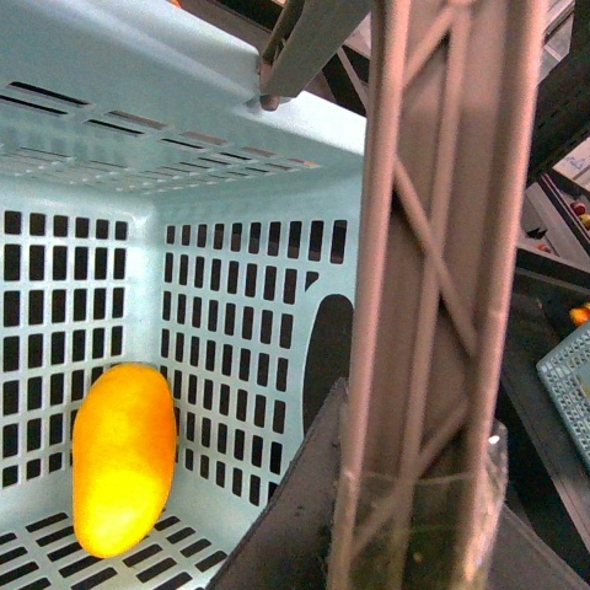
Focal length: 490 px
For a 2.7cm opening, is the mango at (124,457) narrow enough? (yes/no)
No
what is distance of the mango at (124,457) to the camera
Around 28.9cm
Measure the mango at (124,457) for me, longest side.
Around 11.4cm
